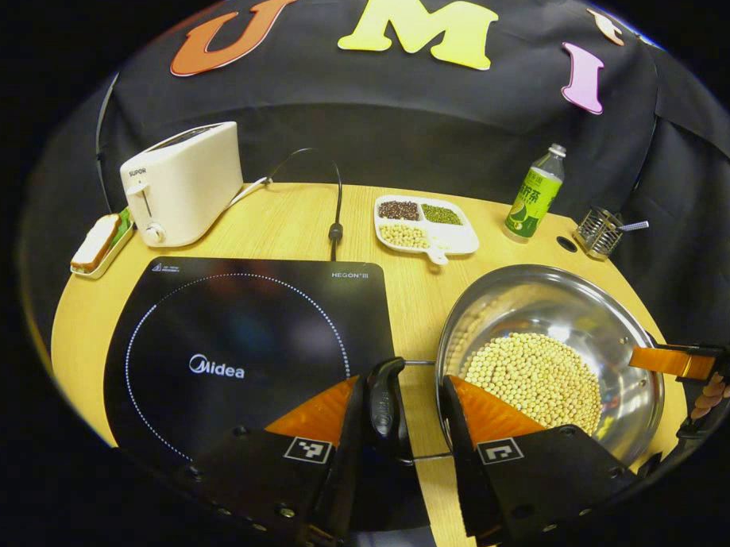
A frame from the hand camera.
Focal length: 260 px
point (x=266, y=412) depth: 13.3 cm.
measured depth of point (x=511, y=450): 5.4 cm.
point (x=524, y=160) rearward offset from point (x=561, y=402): 34.7 cm.
